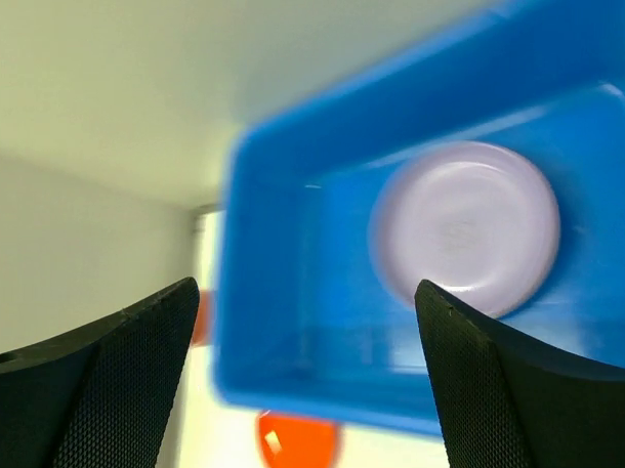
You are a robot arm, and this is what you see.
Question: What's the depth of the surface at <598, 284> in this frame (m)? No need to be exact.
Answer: about 0.38 metres

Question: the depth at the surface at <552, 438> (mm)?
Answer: about 60 millimetres

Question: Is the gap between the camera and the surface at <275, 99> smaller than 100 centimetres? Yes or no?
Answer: yes

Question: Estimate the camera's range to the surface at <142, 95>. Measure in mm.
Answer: about 536 millimetres

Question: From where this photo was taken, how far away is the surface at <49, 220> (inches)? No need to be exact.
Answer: about 28 inches

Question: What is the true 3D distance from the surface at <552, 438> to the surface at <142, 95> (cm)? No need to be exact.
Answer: about 58 centimetres

